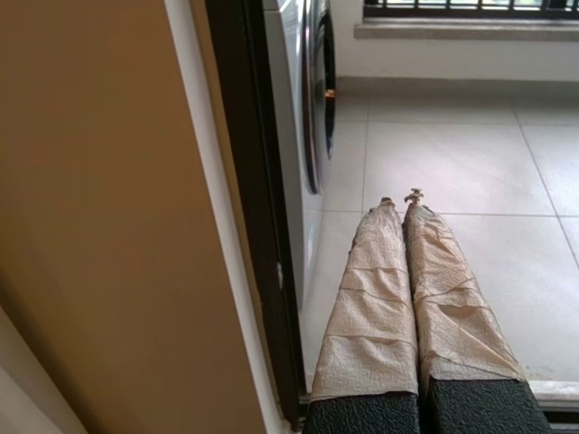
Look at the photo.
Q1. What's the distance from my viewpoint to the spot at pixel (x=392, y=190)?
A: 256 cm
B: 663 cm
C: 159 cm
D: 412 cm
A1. C

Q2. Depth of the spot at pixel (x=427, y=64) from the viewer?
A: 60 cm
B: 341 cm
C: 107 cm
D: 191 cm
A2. D

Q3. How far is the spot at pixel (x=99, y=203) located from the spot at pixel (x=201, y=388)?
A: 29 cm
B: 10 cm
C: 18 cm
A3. A

